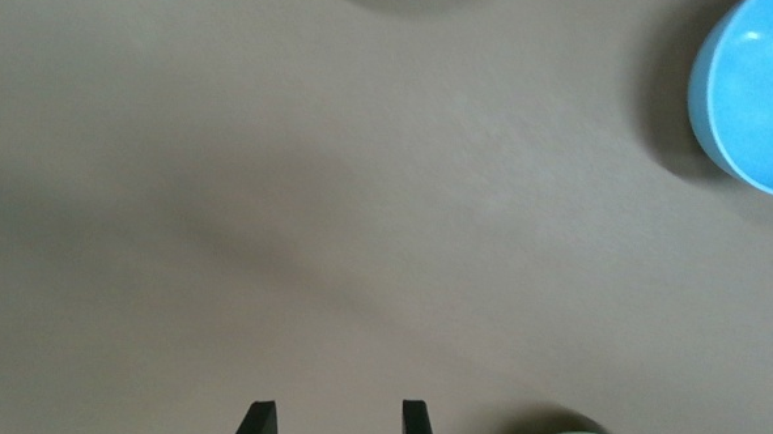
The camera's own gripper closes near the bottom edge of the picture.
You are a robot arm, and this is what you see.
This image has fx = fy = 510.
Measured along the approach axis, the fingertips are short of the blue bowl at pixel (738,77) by eighteen centimetres.
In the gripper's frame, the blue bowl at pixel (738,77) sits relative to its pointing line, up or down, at fifteen centimetres up.
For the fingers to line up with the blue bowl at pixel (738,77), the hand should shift twenty-five centimetres right.
